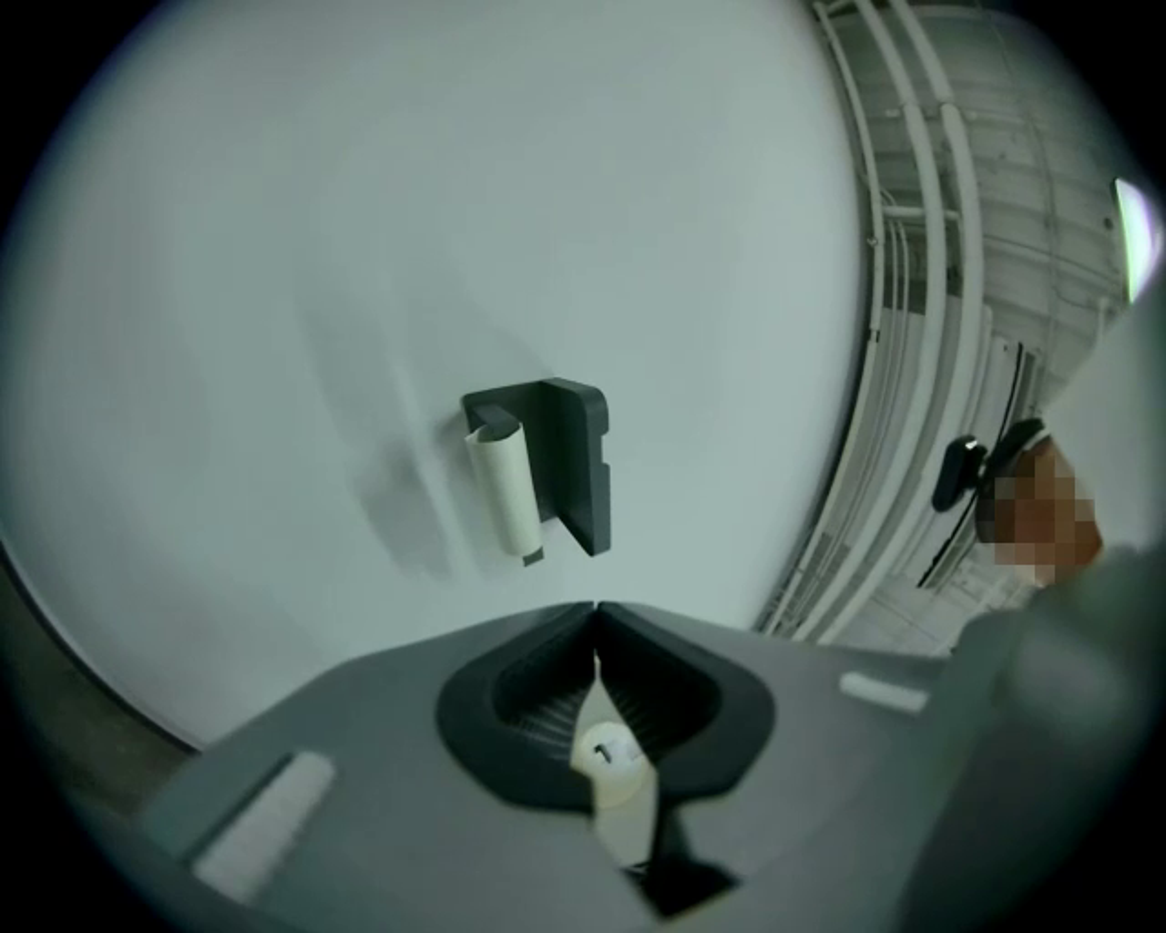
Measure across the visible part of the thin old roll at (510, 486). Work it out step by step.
Real size: about 3.5 cm
Edge pixels: (483, 493), (531, 481)
Size in the image = sqrt((531 - 483)^2 + (493 - 481)^2) = 49 px
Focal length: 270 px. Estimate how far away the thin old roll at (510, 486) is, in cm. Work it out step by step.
Depth = focal length * real size / size in the image = 270 * 3.5 / 49 = 19.3 cm
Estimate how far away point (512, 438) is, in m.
0.18
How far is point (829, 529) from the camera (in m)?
0.73
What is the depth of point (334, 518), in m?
0.21
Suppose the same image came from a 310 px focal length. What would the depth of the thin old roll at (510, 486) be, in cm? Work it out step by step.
Depth = focal length * real size / size in the image = 310 * 3.5 / 49 = 22.1 cm
